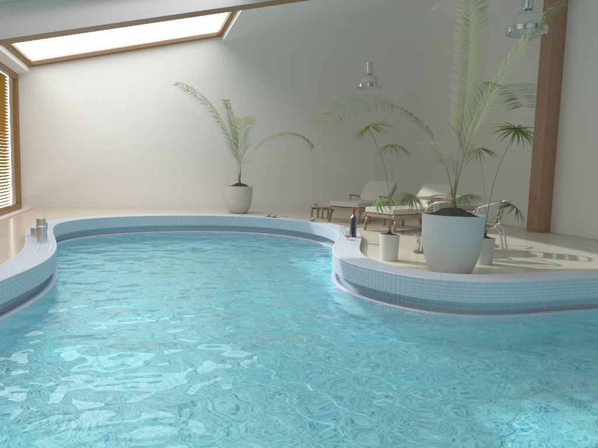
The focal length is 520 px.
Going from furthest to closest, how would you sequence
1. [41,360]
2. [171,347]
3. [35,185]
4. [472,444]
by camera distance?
1. [35,185]
2. [171,347]
3. [41,360]
4. [472,444]

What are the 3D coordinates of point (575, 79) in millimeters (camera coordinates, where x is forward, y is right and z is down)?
(9422, 5031, -2630)

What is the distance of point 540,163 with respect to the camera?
9.85 metres

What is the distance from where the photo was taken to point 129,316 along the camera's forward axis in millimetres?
4564

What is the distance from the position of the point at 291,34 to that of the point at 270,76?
120 centimetres

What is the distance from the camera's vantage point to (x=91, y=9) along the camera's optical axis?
735cm

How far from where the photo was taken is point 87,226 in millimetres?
9387

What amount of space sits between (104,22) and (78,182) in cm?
564

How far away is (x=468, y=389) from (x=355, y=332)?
1.23m

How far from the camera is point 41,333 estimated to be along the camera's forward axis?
4044mm

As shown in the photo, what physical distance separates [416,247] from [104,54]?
8699mm

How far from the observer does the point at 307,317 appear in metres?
4.69

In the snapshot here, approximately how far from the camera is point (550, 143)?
9809mm

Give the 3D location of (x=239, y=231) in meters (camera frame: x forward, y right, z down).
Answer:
(10.83, -1.24, 0.15)

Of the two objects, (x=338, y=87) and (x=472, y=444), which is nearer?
(x=472, y=444)

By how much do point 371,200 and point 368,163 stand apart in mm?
2893

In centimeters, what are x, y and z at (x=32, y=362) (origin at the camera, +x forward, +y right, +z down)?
(345, -178, 92)

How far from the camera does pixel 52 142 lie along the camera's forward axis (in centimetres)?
1189

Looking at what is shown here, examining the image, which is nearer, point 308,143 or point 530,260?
point 530,260

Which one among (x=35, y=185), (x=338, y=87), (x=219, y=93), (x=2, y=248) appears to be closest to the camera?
(x=2, y=248)

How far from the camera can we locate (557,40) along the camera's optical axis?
960 cm

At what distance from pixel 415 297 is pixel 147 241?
555 centimetres

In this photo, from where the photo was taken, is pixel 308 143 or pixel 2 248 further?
pixel 308 143
